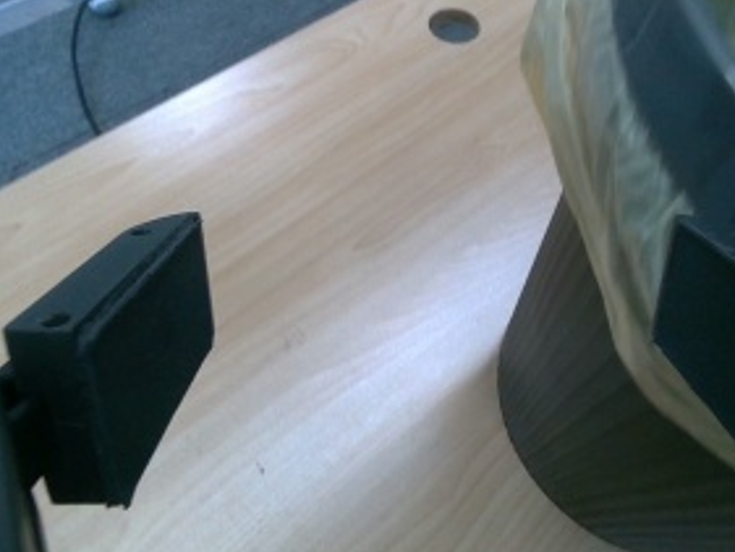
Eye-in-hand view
Point (652, 448) sits 19.1 cm from the camera.
How much farther point (1, 77) is than point (513, 14) from the camera: 80.7 cm.
Point (200, 508) appears at a camera distance of 33.5 cm.
A straight line from point (1, 77) to point (336, 77) would be 120.8 cm long.
Judging by eye, point (642, 317) is 11.9 cm from the camera.
